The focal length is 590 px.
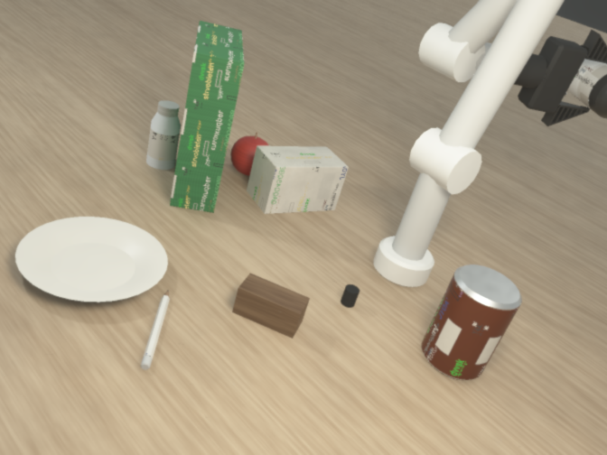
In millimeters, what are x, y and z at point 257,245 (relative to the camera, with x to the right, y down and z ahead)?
(-60, 23, 773)

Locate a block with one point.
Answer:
(270, 305)

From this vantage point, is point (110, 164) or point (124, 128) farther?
point (124, 128)

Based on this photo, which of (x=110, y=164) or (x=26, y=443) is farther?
(x=110, y=164)

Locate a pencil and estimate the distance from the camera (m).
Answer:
(155,332), 0.579 m

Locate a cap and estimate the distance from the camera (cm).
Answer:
[350, 295], 69.7 cm

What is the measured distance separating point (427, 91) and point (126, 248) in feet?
3.929

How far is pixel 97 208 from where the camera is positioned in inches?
29.52

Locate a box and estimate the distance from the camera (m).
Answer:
(208, 116), 0.737 m

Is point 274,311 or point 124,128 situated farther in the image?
point 124,128

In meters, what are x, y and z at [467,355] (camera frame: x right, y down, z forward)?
(0.174, 0.135, 0.622)

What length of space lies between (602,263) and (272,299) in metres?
0.653

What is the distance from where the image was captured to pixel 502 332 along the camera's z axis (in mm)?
616

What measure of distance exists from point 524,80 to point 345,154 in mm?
382

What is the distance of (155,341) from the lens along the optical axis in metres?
0.571

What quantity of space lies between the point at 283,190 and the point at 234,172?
0.130 meters

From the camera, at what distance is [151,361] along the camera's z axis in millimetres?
549

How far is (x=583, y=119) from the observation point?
6.096ft

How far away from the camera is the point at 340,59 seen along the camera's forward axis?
1.724 metres

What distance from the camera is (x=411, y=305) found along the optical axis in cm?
74.4

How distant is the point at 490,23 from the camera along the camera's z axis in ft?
2.356
